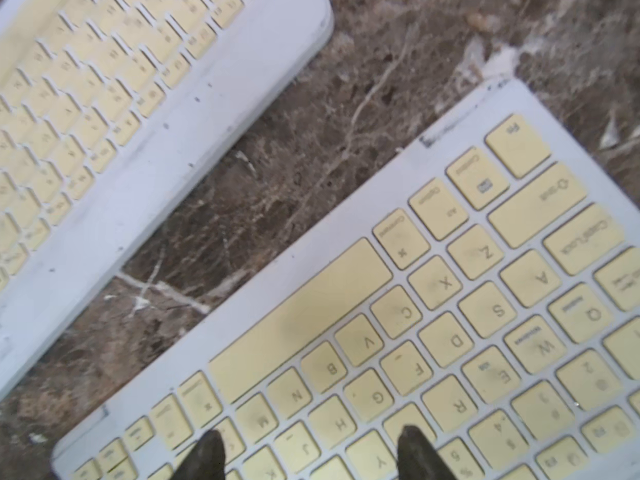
You're trying to reach the keyboard at (484, 306). Move left or right? Reply in plain English. Answer: To line up with the keyboard at (484, 306), the gripper must shift right.
How far must the jaws travel forward to reach the level of the keyboard at (484, 306)? Reply in plain English. Answer: To be level with the keyboard at (484, 306), the gripper must still advance 0.036 meters.
Compute the up-down displacement of the keyboard at (484, 306) from the gripper's pointing axis in the gripper's frame. Reply in plain English. Answer: Looking through the wrist camera, the vertical separation between the gripper's forward line and the keyboard at (484, 306) is 0.018 meters up.
